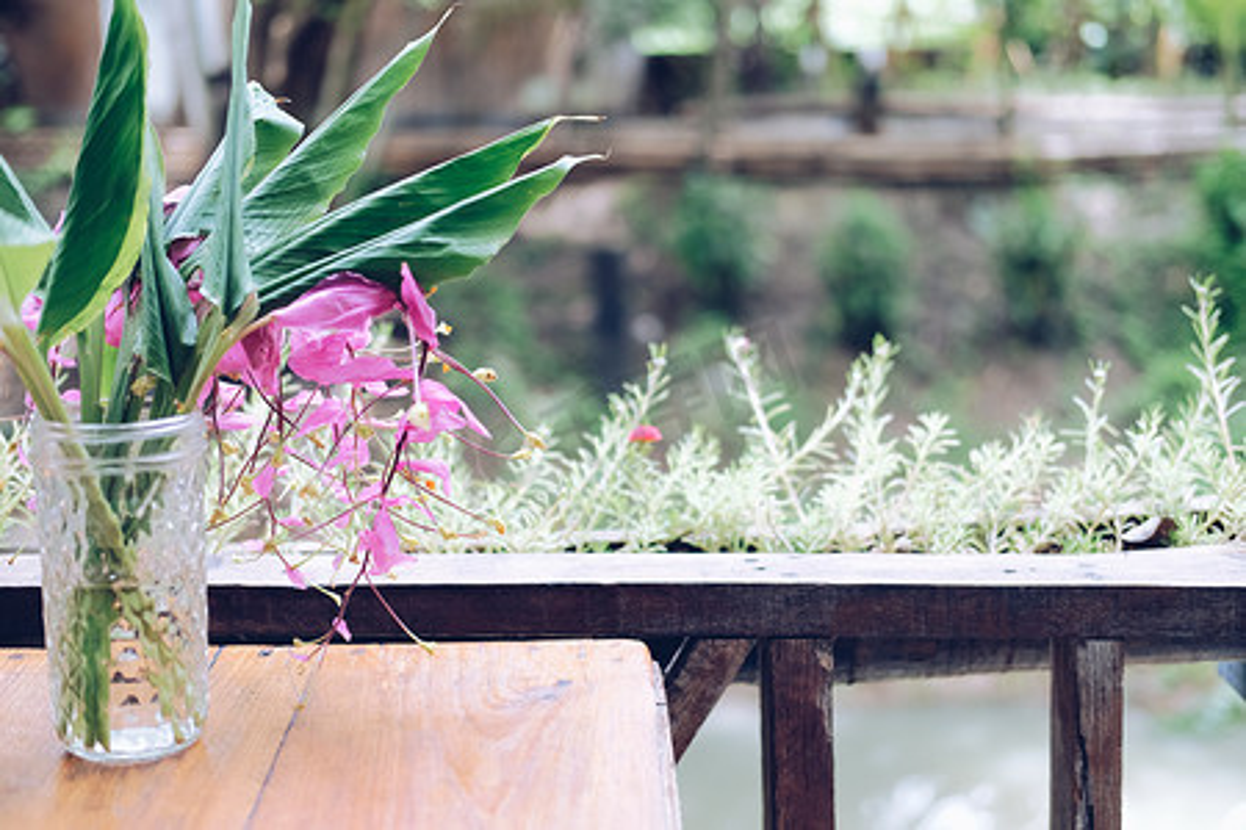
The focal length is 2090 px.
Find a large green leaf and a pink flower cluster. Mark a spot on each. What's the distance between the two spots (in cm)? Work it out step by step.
Large green leaf: pixel (430, 242), depth ≈ 86.7 cm
Pink flower cluster: pixel (347, 413), depth ≈ 92.5 cm
Difference in the image plane ≈ 8.3 cm
Depth difference = 92.5 - 86.7 = 5.8 cm
Total distance = sqrt(difference in the image plane^2 + depth difference^2) = sqrt(8.3^2 + 5.8^2) = 10.1 cm
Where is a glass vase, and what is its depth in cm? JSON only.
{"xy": [123, 582], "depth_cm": 86.4}
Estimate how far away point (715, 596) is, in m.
1.051
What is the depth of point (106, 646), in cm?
86.6
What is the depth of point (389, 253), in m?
0.866
